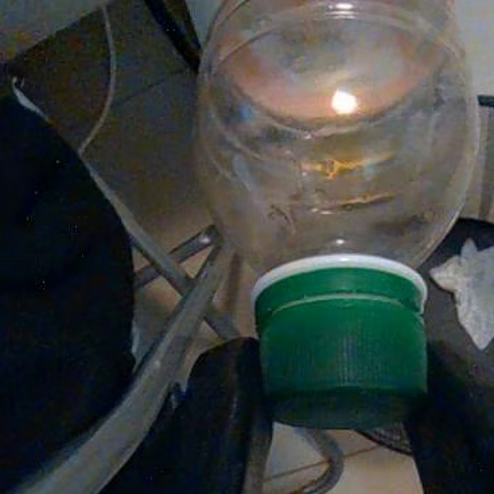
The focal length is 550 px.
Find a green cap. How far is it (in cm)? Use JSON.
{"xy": [339, 316], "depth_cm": 8.2}
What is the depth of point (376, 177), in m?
0.10
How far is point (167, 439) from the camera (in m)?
0.07
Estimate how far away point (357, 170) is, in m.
0.10
